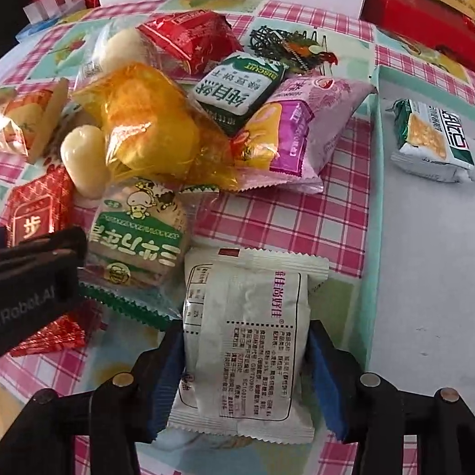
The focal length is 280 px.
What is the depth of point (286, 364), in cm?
10.2
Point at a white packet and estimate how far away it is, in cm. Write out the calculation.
Pixel: (247, 337)
Edge pixels: (183, 337), (305, 349)
Size in pixels = √((305 − 183)² + (349 − 337)²) = 123 px
Physical size ≈ 4.8 cm
Distance from the camera = focal length × physical size / size in pixels = 280 × 4.8 / 123 = 10.9 cm
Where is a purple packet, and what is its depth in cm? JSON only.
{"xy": [298, 127], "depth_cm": 11.7}
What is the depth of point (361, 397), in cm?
7.0
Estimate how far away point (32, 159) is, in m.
0.15
